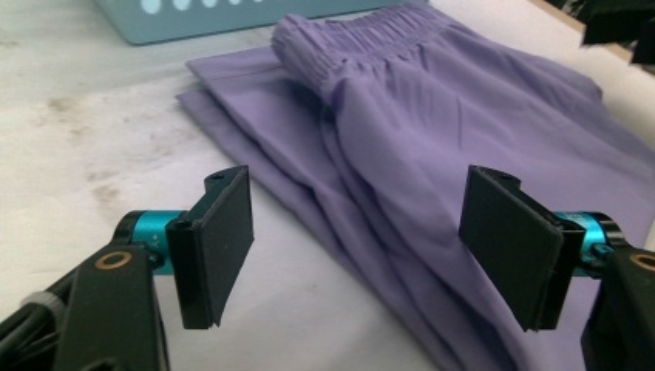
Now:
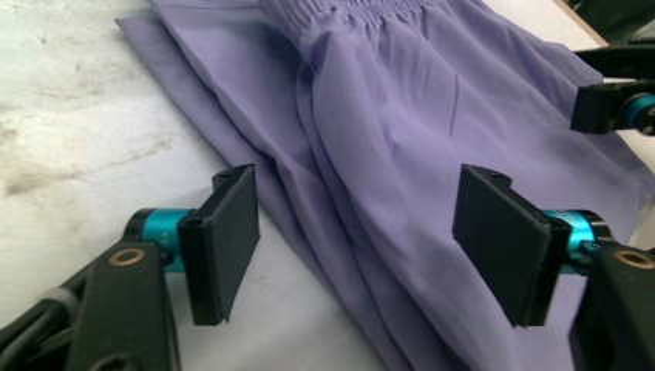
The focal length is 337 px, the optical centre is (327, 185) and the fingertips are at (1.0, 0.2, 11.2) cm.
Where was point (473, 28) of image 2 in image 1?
[468, 54]
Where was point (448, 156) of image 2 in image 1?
[460, 166]
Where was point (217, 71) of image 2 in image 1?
[257, 123]
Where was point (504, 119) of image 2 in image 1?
[508, 128]
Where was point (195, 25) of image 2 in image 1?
[235, 90]
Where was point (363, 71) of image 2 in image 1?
[378, 103]
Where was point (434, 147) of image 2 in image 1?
[447, 160]
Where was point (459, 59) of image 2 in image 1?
[458, 82]
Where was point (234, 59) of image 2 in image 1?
[269, 112]
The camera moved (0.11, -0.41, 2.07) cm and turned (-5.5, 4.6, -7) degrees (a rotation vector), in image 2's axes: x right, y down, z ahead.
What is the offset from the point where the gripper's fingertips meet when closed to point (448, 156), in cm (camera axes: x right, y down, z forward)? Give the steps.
Same point in image 1: (460, 166)
Lens distortion: small
Corrected for the turn = (460, 166) rotated by (5.5, -4.6, 7) degrees = (434, 149)
Parallax in x = 434 - 448 = -14 px
Pixels from centre = 434 - 327 = 107 px
Depth = (focal length · move right - pixels from centre · move ahead) / parallax = (337 · 0.11 - 107 · 2.07) / (-14) = (37.07 - 221.49) / (-14) = -184.42 / (-14) = 13.2 cm
Right of the camera = (x - centre x) · depth / focal length = (448 - 327) · 13.2 / 337 = 4.7 cm
Down from the camera = (y - centre y) · depth / focal length = (156 - 185) · 13.2 / 337 = -1.1 cm
From the fingertips = (right, down, depth) - fingertips = (4.7, -1.1, 13.2) - (1.0, 0.2, 11.2) = (3.7, -1.3, 2.0) cm
Between the fingers? no
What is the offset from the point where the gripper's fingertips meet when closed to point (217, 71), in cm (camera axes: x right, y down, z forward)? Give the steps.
Same point in image 1: (257, 123)
Lens distortion: small
Corrected for the turn = (257, 123) rotated by (5.5, -4.6, 7) degrees = (237, 77)
Parallax in x = 237 - 217 = 20 px
Pixels from centre = 237 - 327 = -90 px
Depth = (focal length · move right - pixels from centre · move ahead) / parallax = (337 · 0.11 - (-90) · 2.07) / 20 = (37.07 - (-186.3)) / 20 = 223.37 / 20 = 11.2 cm
Right of the camera = (x - centre x) · depth / focal length = (217 - 327) · 11.2 / 337 = -3.7 cm
Down from the camera = (y - centre y) · depth / focal length = (71 - 185) · 11.2 / 337 = -3.8 cm
From the fingertips = (right, down, depth) - fingertips = (-3.7, -3.8, 11.2) - (1.0, 0.2, 11.2) = (-4.7, -4.0, 0.0) cm
Between the fingers? no
